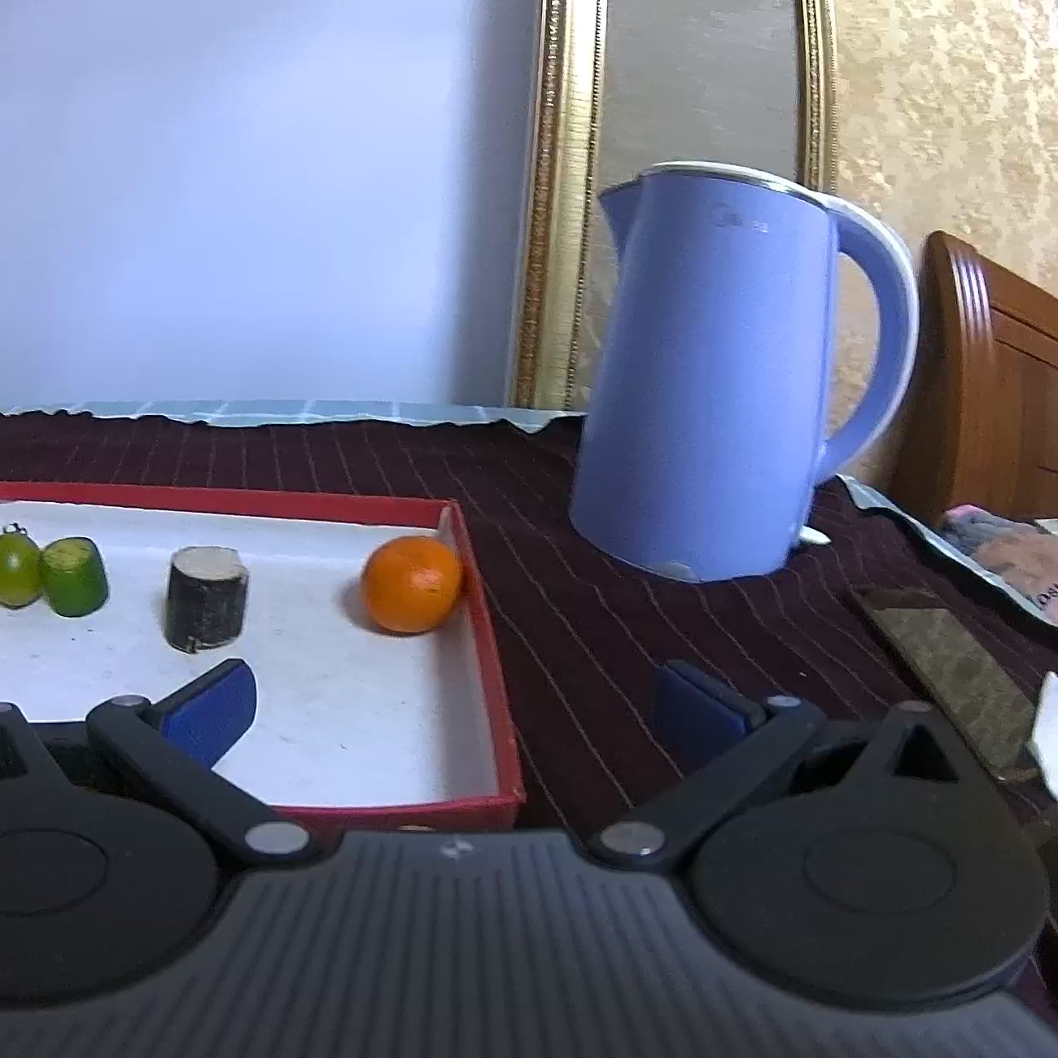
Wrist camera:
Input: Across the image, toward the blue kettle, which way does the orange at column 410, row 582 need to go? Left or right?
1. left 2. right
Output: 2
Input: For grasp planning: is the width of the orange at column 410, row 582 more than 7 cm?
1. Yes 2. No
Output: 2
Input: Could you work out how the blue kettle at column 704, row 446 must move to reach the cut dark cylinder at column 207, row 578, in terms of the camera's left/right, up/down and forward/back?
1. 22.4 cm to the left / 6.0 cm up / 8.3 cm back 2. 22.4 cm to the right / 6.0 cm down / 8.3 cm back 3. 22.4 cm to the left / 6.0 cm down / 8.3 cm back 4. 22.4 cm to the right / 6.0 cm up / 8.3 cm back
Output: 3
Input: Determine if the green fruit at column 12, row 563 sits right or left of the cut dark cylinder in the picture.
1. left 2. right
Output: 1
